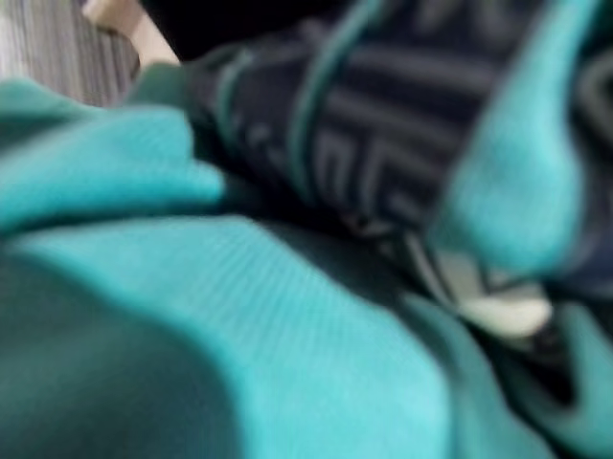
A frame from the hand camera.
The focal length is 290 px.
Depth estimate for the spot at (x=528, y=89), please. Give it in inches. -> It's 1.9 in away.
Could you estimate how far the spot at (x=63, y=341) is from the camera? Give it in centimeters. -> Looks like 4.8 cm.
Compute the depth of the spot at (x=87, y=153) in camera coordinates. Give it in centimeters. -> 6.7 cm or so.
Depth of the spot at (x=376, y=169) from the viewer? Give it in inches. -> About 2.5 in.
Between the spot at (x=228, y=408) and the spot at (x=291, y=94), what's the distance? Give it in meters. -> That's roughly 0.064 m.
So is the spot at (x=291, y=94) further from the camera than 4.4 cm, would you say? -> yes
